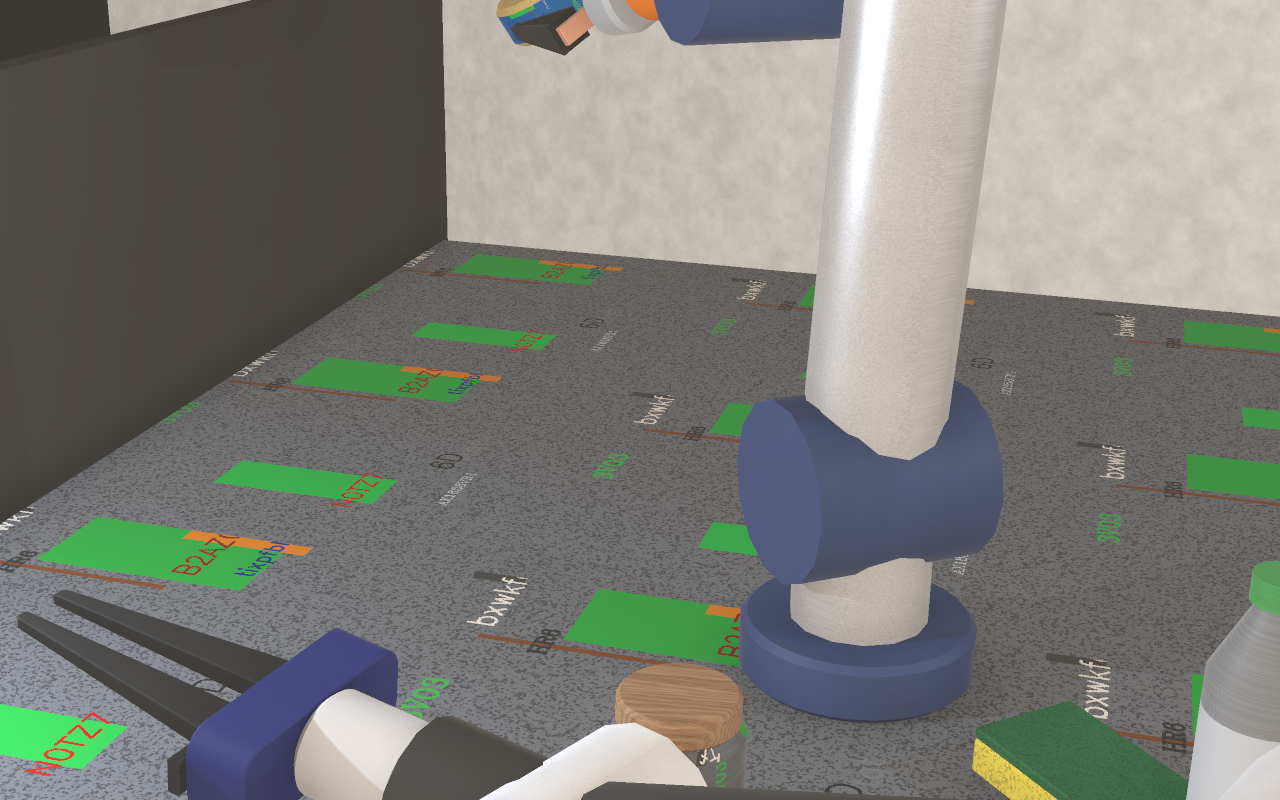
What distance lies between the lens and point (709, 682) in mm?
803

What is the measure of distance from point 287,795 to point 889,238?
0.414 metres

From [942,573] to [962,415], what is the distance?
0.706 ft

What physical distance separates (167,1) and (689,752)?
4.557 m

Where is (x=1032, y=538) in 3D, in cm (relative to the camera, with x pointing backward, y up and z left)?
(-120.4, -9.6, -27.2)

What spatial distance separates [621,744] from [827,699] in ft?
1.133

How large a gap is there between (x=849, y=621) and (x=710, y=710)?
0.707 feet

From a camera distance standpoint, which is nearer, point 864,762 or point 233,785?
point 233,785

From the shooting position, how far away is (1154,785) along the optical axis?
864mm

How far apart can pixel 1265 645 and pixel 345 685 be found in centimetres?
39.9

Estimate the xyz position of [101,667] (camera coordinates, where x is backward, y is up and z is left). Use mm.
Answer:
(-700, -108, 217)

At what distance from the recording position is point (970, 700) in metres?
0.993

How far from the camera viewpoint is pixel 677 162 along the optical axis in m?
3.945

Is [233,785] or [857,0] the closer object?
[233,785]

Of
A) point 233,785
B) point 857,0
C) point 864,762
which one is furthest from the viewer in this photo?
point 864,762

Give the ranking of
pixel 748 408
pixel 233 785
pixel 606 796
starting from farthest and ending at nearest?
1. pixel 748 408
2. pixel 233 785
3. pixel 606 796

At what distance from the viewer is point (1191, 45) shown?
314.5 cm

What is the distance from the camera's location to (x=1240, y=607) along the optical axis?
110.9cm

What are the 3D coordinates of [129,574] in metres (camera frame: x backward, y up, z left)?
(-1.129, -0.113, 0.331)

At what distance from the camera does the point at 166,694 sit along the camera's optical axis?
68.7cm

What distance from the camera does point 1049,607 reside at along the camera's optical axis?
1105mm

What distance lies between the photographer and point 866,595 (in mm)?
968
